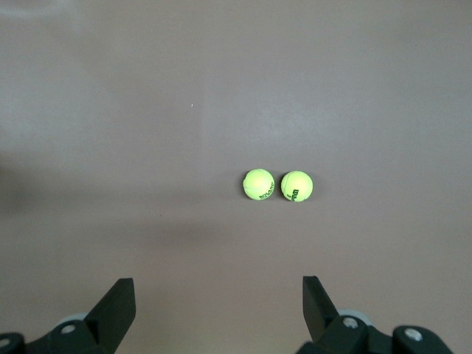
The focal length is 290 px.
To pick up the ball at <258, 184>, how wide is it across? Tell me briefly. Edge to edge, the ball at <258, 184> spans 6.3 centimetres.
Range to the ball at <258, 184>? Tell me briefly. The depth of the ball at <258, 184> is 59.1 centimetres.
